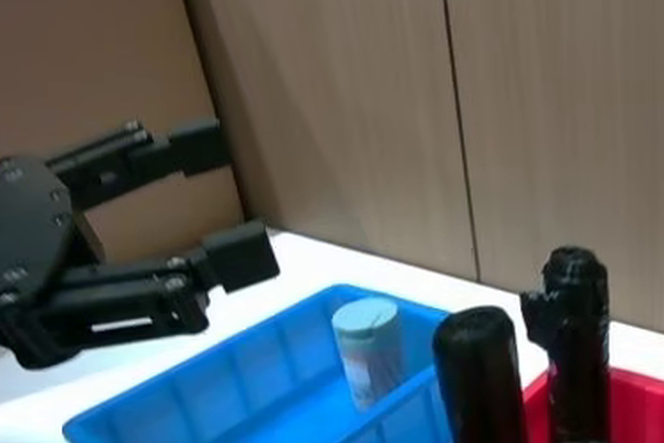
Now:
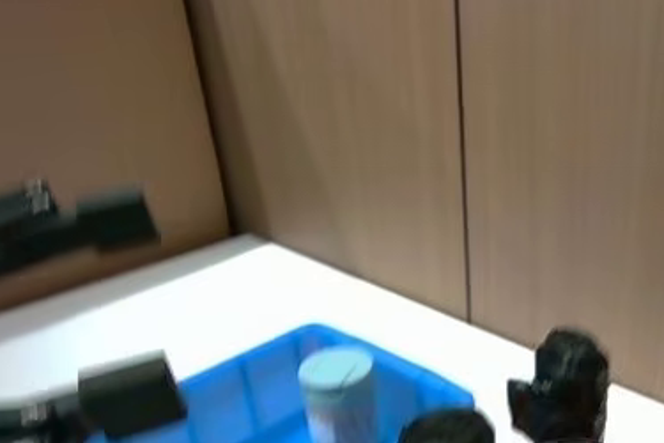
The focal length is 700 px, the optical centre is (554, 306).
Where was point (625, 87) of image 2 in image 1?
[603, 44]
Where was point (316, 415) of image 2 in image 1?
[350, 358]
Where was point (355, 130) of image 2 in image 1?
[358, 114]
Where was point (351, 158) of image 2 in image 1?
[356, 142]
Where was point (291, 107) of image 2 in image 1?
[296, 100]
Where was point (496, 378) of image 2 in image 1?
hidden
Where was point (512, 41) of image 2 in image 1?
[497, 14]
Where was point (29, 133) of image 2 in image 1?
[59, 143]
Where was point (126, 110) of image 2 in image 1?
[144, 116]
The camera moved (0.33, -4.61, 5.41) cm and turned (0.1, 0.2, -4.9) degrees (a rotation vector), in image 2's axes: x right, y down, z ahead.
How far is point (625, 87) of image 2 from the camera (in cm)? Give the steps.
In image 1: (603, 44)
Lens distortion: small
Without the rotation = (603, 44) rotated by (-0.1, -0.2, 4.9) degrees = (623, 50)
Parallax in y = 50 - 87 = -37 px
Pixels from centre = 50 - 306 = -256 px
Depth = (focal length * move down - pixels from centre * move ahead) / parallax = (700 * (-4.61) - (-256) * 5.41) / (-37) = (-3227 - (-1384.96)) / (-37) = -1842.04 / (-37) = 49.8 cm
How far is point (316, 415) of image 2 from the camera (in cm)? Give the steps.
In image 1: (350, 358)
Lens distortion: small
Without the rotation = (350, 358) rotated by (-0.1, -0.2, 4.9) degrees = (344, 342)
Parallax in y = 342 - 415 = -73 px
Pixels from centre = 342 - 306 = 36 px
Depth = (focal length * move down - pixels from centre * move ahead) / parallax = (700 * (-4.61) - 36 * 5.41) / (-73) = (-3227 - 194.76) / (-73) = -3421.76 / (-73) = 46.9 cm
